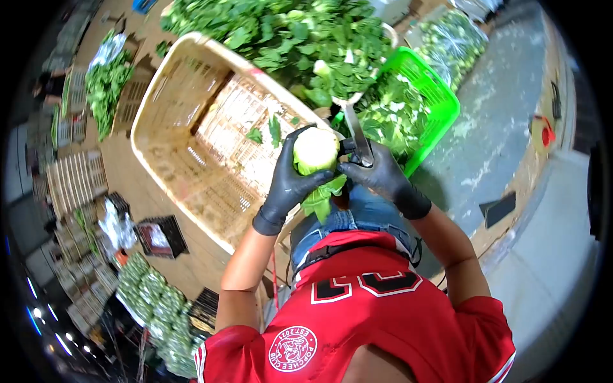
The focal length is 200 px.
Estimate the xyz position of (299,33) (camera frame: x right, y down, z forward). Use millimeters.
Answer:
(-15, -512, 485)

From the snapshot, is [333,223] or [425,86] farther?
[425,86]

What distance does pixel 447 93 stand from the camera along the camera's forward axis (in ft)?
2.57

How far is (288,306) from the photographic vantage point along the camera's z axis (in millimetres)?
218

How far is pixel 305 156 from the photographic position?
264 millimetres

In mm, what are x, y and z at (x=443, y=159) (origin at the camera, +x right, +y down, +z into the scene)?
(719, -164, 815)

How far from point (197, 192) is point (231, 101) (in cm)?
42.7

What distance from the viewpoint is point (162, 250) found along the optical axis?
155.4cm

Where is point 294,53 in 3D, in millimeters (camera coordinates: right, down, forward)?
(-32, -472, 550)

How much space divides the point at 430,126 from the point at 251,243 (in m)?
1.16

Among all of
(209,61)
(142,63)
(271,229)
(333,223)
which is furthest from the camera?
(142,63)

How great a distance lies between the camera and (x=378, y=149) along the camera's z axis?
0.25 metres

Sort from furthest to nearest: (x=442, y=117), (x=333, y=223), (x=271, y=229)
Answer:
(x=442, y=117) → (x=333, y=223) → (x=271, y=229)

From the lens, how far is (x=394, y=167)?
0.842ft

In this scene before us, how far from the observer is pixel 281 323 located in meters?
0.21

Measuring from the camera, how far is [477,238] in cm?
44.2

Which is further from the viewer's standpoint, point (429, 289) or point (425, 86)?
point (425, 86)

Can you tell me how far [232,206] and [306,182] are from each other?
21.55 inches

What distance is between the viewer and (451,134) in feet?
2.79

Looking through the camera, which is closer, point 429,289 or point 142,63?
point 429,289

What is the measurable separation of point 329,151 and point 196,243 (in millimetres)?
1976

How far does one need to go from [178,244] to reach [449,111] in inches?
90.41

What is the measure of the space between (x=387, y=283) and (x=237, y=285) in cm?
25.4
